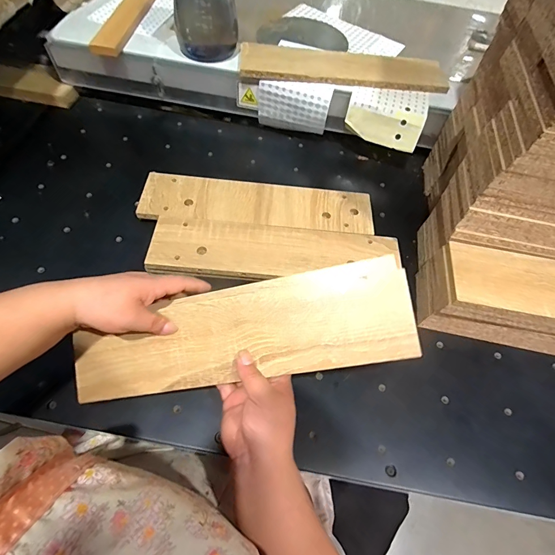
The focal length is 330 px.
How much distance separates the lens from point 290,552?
0.908 ft

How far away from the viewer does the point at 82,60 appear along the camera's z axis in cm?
60.0

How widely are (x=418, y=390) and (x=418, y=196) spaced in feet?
1.180

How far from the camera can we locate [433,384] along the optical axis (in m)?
0.440

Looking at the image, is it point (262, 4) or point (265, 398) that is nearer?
point (265, 398)

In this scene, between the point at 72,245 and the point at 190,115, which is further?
the point at 190,115

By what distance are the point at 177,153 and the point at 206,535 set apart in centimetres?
57.8

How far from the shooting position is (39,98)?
25.22 inches

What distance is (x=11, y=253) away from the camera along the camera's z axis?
0.483 m

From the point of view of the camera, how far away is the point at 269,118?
635mm

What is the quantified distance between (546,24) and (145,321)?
509mm

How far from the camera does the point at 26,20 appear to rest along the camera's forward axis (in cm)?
71.6

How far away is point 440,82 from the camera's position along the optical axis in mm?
600

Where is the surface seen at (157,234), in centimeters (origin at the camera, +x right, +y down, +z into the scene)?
(-17.9, -6.4, 49.6)

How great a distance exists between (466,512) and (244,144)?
1345mm

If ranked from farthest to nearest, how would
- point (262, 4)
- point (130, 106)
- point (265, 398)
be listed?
1. point (262, 4)
2. point (130, 106)
3. point (265, 398)

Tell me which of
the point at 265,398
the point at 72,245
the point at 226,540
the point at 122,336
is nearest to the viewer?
the point at 226,540

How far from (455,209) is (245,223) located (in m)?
0.297

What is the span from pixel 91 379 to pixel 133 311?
0.114 meters

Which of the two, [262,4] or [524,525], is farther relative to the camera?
[524,525]

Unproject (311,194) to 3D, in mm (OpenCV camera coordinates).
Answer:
(57, -140, 563)

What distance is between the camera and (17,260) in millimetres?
477

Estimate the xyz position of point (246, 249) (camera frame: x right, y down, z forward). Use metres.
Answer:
(-0.047, -0.042, 0.498)
